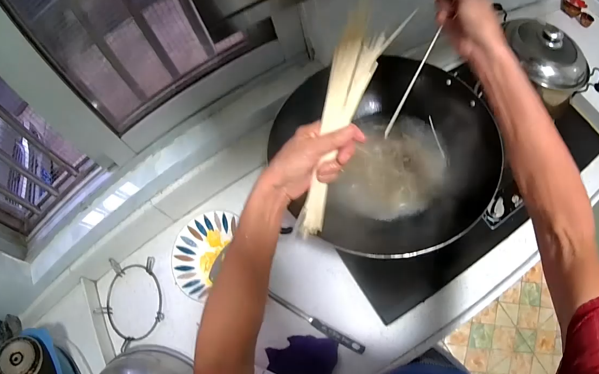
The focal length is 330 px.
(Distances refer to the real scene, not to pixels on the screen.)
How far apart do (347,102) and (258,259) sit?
0.670ft

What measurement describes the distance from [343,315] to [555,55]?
28.24 inches

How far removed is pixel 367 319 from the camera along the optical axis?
60.0 centimetres

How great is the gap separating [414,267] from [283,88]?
0.53 meters

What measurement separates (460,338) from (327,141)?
1.19m

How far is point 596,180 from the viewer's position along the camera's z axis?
1.918 ft

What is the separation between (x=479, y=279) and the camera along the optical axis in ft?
1.89

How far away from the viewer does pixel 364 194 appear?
61.6 centimetres

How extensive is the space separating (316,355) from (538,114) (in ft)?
1.85

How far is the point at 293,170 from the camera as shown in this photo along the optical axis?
1.221ft

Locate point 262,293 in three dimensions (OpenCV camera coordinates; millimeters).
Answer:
(-44, 118, 360)

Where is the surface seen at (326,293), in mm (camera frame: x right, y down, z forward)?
(51, 214, 647)

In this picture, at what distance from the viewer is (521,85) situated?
0.26 meters

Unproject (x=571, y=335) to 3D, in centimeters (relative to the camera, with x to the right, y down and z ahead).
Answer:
(21.7, 12.0, 18.2)

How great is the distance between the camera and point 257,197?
1.209 feet

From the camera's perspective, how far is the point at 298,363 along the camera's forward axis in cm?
58.8

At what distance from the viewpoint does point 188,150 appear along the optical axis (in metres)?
0.70

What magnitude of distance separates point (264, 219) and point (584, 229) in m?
0.34
